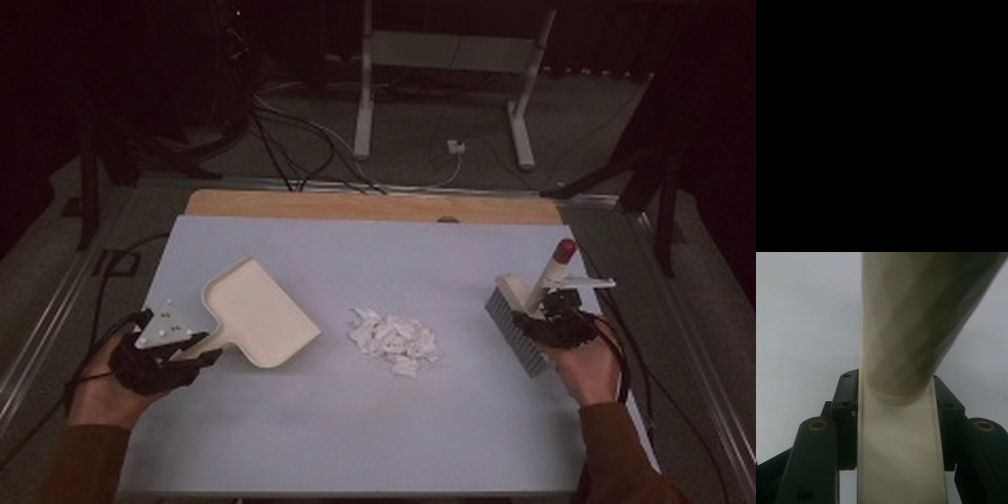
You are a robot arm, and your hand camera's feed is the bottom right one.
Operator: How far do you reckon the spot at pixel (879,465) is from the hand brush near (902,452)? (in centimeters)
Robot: 0.8cm
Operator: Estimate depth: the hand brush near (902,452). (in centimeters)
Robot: 7.3cm
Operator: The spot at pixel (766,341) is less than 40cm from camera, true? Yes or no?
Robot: yes
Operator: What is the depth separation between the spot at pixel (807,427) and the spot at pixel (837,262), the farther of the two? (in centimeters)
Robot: 16.2cm
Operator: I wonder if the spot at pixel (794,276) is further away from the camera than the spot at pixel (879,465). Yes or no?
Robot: yes
